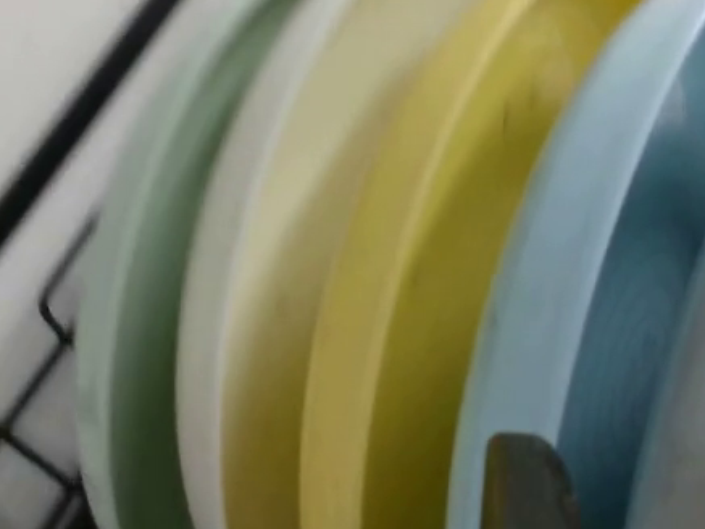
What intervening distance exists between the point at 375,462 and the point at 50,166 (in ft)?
0.566

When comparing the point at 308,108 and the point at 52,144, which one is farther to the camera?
the point at 52,144

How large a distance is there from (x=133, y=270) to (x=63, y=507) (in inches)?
7.68

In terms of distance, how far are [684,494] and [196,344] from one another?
0.079 m

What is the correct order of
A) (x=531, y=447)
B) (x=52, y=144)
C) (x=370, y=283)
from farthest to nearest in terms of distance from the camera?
(x=52, y=144), (x=370, y=283), (x=531, y=447)

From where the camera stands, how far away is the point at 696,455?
0.143 meters

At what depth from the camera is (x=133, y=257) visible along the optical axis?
0.167 meters

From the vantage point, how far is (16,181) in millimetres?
287

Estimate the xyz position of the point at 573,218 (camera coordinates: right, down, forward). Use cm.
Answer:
(3.3, -0.7, 14.8)

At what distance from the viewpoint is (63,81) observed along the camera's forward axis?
29.2 centimetres

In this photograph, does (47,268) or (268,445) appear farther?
(47,268)

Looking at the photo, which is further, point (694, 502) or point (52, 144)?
point (52, 144)

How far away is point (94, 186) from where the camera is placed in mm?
312

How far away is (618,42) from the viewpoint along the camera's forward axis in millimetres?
167

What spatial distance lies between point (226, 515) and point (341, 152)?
6.7cm

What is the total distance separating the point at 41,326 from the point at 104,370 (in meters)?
0.149

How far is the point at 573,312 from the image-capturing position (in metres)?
0.144

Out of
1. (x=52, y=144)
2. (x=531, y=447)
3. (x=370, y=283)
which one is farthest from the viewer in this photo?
(x=52, y=144)

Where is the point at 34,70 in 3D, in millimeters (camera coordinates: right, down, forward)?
(-92, -57, 284)

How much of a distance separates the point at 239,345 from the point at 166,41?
18.1 cm

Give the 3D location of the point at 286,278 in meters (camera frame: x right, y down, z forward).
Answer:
(-0.012, 0.002, 0.171)

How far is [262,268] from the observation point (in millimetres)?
168

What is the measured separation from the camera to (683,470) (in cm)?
14.4
